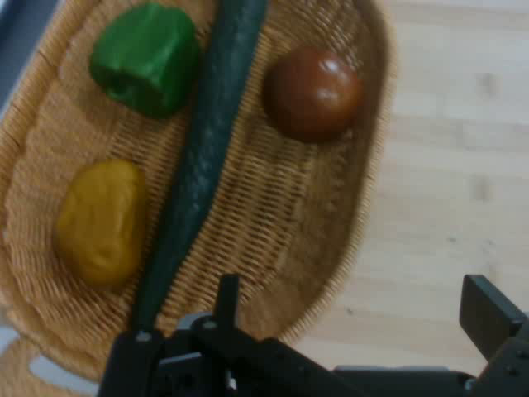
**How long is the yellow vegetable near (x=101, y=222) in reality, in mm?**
around 95 mm

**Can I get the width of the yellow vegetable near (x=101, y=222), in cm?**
around 7 cm

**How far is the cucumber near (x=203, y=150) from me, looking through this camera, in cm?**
around 38 cm

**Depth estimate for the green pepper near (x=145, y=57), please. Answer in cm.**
around 39 cm

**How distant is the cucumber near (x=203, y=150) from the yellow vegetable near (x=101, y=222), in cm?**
around 9 cm

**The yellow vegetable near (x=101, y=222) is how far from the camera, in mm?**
around 360 mm

